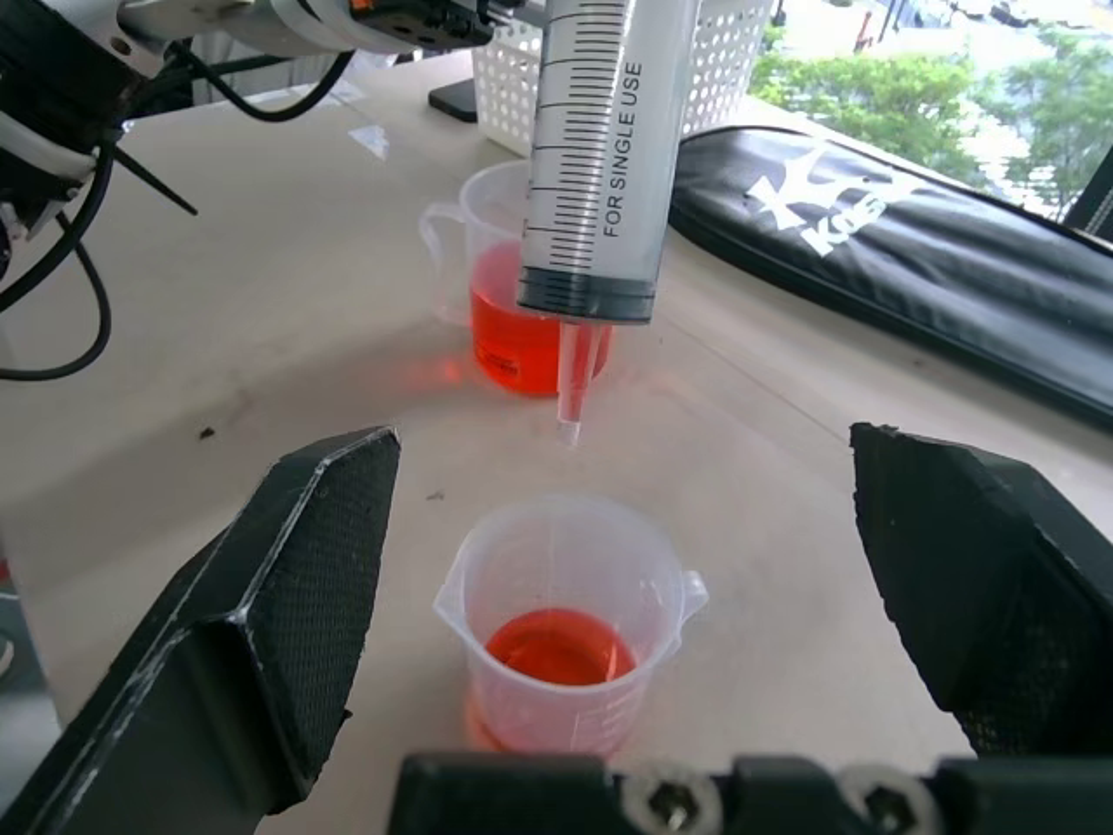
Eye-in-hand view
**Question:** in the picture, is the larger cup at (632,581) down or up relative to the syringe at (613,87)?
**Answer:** down

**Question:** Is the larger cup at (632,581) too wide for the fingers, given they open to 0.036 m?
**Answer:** yes

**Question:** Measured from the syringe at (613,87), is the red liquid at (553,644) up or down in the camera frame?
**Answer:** down

